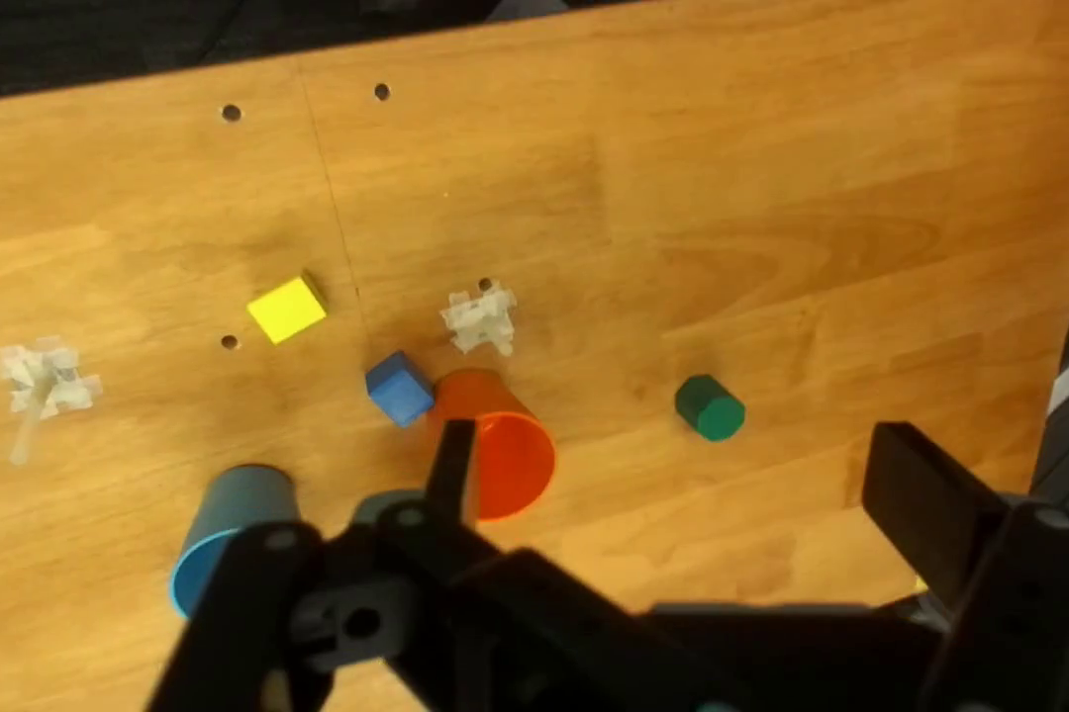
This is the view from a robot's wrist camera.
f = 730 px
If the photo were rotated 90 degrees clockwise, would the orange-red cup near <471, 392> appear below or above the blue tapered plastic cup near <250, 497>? Below
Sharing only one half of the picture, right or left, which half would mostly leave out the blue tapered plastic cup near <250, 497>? Right
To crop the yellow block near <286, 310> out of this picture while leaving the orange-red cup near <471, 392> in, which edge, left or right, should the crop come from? Left
